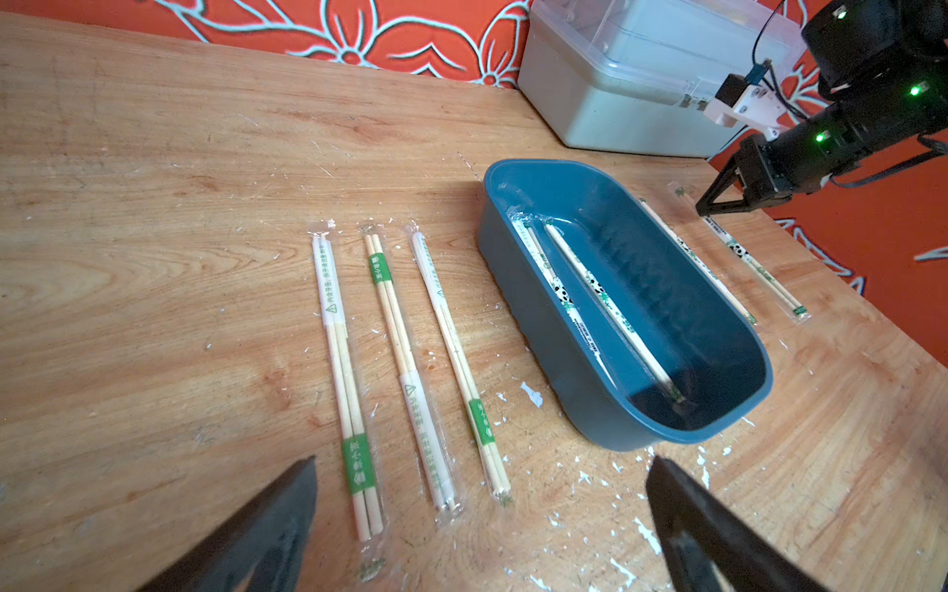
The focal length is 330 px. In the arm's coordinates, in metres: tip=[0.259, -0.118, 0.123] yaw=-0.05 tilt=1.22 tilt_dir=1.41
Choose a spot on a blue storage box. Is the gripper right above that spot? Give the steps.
Blue storage box: pixel (702, 340)
Where the gripper would land: (419, 533)
Offset right in the picture ≈ 0.221 m
Offset up in the picture ≈ 0.130 m
Picture right, in the arm's axes = (cos(yaw), sin(yaw)) = (cos(-0.05), sin(-0.05)) = (0.999, -0.050)
Picture up, in the arm's axes = (-sin(yaw), cos(yaw)) = (0.050, 0.999)
Move = offset right · picture right + offset up · picture up = 0.221 · (0.999, -0.050) + 0.130 · (0.050, 0.999) = (0.227, 0.119) m
Goal = tip + move = (0.259, -0.118) + (0.227, 0.119) = (0.486, 0.001) m
Distance to move = √(0.227² + 0.119²) = 0.256 m
Lined up (within 0.02 m)? 0.256 ≥ 0.02, so no
